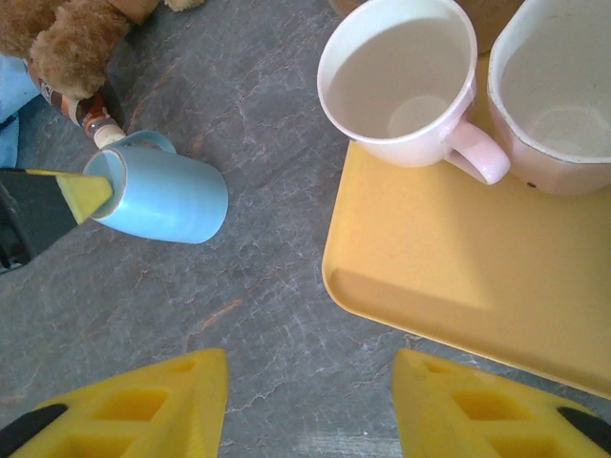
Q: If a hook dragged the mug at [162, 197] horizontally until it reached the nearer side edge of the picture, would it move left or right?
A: left
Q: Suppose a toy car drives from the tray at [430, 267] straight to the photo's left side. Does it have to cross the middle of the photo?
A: yes
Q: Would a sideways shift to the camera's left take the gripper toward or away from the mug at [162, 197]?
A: toward
